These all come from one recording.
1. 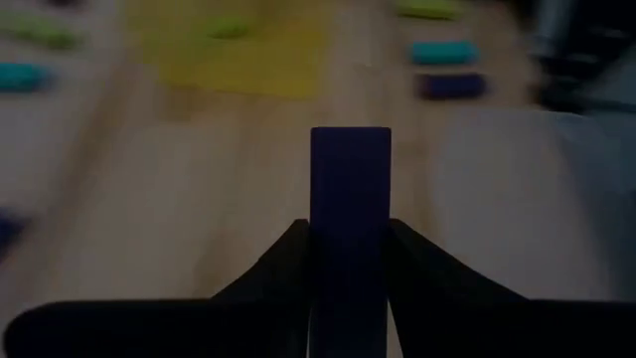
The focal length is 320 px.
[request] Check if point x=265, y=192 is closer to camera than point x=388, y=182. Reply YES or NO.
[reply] NO
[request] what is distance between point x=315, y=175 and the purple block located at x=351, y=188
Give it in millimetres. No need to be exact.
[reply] roughly 12 mm
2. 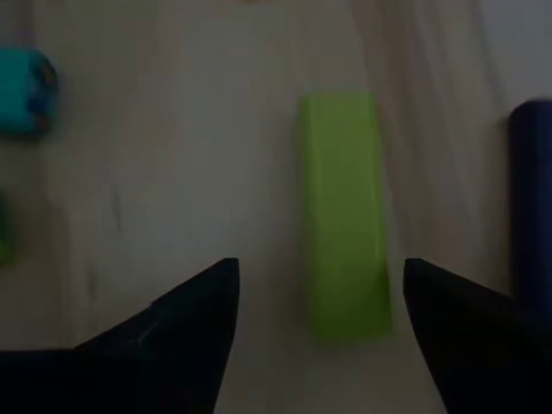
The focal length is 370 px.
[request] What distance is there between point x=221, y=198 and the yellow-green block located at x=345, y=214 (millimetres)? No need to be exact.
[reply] roughly 41 mm
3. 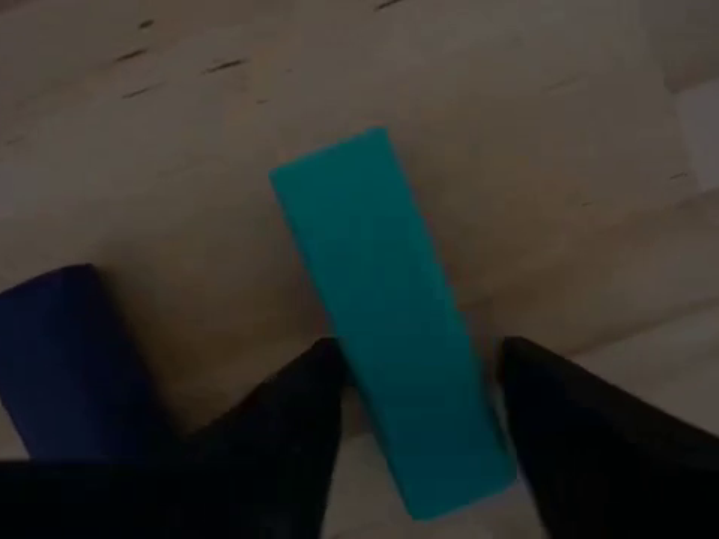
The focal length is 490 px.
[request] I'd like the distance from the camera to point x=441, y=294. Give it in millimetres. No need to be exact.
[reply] roughly 80 mm
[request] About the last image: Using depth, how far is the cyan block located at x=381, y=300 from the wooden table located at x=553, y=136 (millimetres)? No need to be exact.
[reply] roughly 47 mm
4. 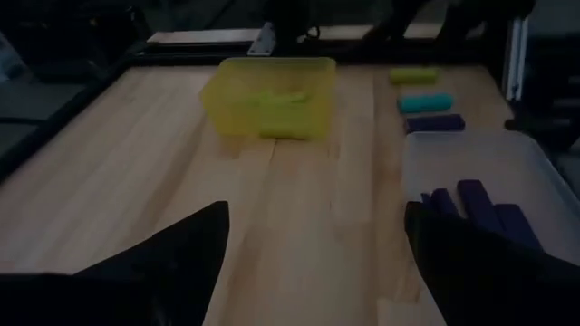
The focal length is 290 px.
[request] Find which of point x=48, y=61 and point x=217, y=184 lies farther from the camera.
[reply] point x=48, y=61
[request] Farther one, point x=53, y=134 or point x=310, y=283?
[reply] point x=53, y=134
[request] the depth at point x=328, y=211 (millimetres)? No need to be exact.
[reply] roughly 334 mm
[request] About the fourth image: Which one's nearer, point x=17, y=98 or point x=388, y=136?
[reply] point x=388, y=136
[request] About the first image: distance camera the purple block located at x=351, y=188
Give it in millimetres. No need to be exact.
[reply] roughly 100 mm
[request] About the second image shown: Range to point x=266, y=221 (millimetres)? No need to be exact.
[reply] roughly 124 mm
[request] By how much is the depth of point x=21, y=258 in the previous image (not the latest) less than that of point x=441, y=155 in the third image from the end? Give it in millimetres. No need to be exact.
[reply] 34 mm
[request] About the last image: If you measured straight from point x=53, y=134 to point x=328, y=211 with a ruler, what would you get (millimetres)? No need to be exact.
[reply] roughly 490 mm
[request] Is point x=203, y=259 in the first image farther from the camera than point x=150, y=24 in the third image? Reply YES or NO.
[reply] YES
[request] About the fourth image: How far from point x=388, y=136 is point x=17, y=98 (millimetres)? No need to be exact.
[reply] roughly 3147 mm
